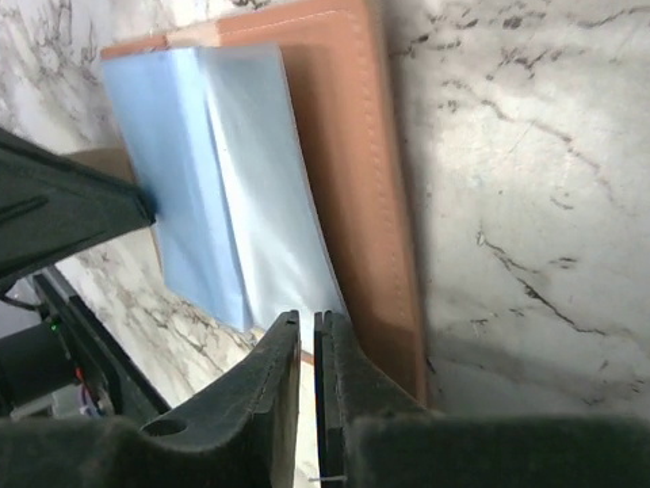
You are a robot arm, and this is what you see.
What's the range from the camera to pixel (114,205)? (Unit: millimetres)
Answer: 207 millimetres
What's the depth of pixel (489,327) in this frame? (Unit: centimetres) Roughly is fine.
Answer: 11 centimetres
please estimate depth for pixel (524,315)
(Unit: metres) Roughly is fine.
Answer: 0.11 metres
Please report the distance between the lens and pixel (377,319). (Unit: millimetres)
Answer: 138 millimetres
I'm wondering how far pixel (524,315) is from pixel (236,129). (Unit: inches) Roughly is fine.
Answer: 4 inches
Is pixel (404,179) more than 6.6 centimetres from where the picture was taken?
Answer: yes
